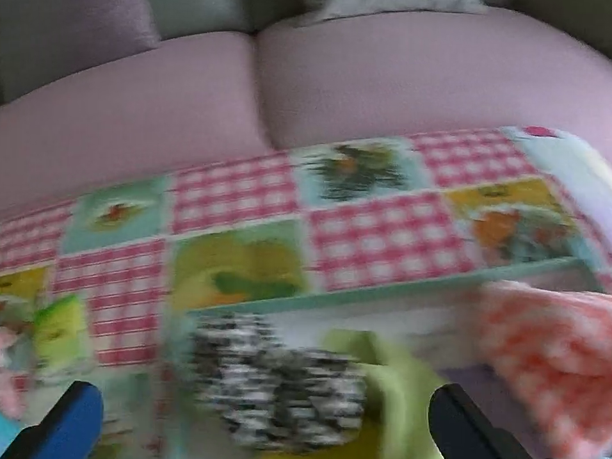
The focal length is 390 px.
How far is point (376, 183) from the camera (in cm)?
33.9
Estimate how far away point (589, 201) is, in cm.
27.4
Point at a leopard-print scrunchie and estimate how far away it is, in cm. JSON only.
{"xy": [274, 394], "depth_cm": 18.7}
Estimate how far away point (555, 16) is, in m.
0.574
